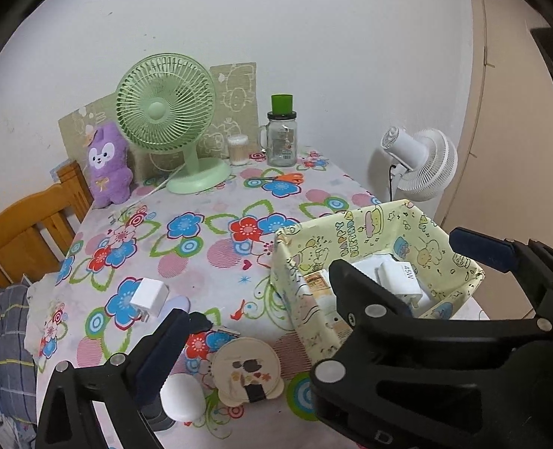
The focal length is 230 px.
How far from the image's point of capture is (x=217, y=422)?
15.9 cm

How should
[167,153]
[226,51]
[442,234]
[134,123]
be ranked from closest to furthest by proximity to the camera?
1. [442,234]
2. [134,123]
3. [167,153]
4. [226,51]

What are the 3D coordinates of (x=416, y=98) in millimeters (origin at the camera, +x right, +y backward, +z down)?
(555, -705, -527)

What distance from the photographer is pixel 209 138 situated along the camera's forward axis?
0.612 m

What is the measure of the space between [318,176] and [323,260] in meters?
0.315

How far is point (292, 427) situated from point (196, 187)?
48.7 cm

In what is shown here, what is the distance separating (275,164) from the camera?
23.02 inches

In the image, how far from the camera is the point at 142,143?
1.290 ft

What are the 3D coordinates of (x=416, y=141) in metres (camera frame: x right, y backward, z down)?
(0.471, -0.644, -0.295)

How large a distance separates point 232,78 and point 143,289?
55.4 cm

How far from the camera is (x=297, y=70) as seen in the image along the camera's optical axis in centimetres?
56.3

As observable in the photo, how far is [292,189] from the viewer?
48.9 cm

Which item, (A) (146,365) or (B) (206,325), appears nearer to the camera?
(A) (146,365)

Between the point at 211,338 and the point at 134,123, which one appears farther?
the point at 134,123

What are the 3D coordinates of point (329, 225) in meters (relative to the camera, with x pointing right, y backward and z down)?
(0.057, -0.248, 0.000)

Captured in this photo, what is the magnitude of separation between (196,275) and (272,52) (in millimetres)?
597

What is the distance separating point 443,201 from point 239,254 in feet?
4.150

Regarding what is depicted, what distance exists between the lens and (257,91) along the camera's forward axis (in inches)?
22.60

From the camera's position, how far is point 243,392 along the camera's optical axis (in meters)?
0.181

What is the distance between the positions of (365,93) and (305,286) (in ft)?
2.454

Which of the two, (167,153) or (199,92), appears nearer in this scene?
(199,92)

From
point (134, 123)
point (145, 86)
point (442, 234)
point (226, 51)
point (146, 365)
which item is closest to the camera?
point (146, 365)

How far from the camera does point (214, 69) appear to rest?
0.499 meters
